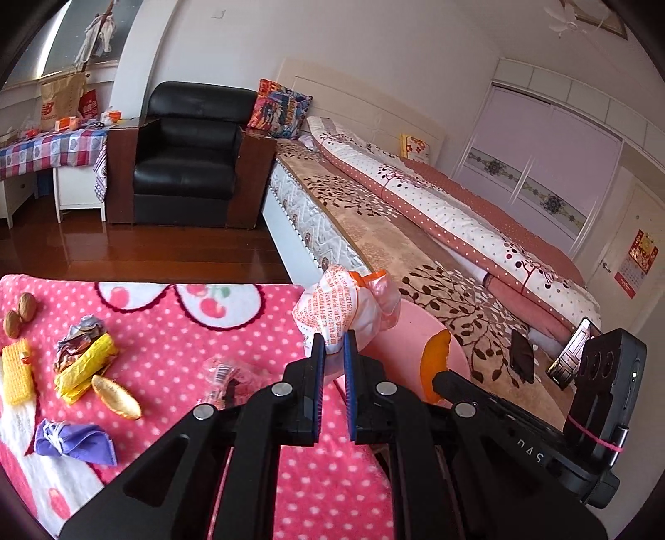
range point [334, 98] to the bed @ [415, 232]: 1456 millimetres
farther one between the black armchair and point [461, 259]: the black armchair
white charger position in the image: white charger not visible
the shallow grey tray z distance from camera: can't see any shallow grey tray
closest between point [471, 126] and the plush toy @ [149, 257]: no plush toy visible
pixel of the pink bin: [409, 336]
camera depth of the dark phone @ [521, 357]: 404 millimetres
